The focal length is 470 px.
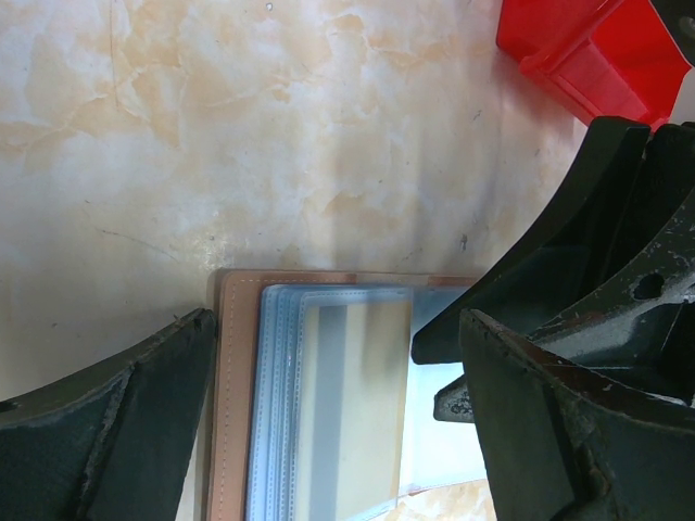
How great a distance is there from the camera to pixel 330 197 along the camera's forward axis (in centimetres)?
18.1

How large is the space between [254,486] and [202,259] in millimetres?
81

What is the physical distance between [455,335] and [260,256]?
85mm

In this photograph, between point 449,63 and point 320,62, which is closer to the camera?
point 320,62

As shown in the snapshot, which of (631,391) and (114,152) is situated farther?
(114,152)

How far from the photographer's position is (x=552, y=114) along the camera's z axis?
11.19 inches

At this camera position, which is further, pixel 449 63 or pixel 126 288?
pixel 449 63

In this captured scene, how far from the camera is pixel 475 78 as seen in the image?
23.3 centimetres

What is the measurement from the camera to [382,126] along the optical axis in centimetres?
19.6

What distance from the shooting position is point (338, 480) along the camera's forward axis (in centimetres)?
17.9

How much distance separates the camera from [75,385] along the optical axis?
0.085m

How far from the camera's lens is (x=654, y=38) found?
0.913 feet

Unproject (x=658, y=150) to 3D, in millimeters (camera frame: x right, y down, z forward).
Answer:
(111, -40, 170)

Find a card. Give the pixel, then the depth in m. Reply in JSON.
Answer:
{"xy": [355, 392], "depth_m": 0.182}

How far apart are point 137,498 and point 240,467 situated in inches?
2.91

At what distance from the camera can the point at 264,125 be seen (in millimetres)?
160

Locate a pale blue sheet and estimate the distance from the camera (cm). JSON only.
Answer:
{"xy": [429, 435], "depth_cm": 23.1}

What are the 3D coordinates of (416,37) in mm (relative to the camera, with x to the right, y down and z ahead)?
(30, -97, 205)

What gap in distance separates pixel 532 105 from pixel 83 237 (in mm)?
242
